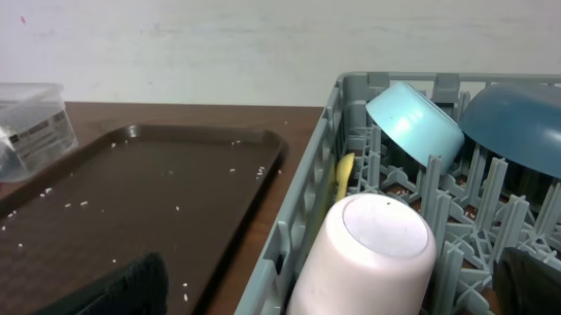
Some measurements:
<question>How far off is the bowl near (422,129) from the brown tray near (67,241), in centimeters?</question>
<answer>Around 38.2 centimeters, point to point.</answer>
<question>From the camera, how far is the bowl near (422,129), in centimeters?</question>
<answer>The bowl near (422,129) sits about 33.0 centimeters away.</answer>
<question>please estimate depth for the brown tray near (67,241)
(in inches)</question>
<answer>13.5 inches, roughly.</answer>
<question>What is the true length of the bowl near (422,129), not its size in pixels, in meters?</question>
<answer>0.103 meters end to end.</answer>
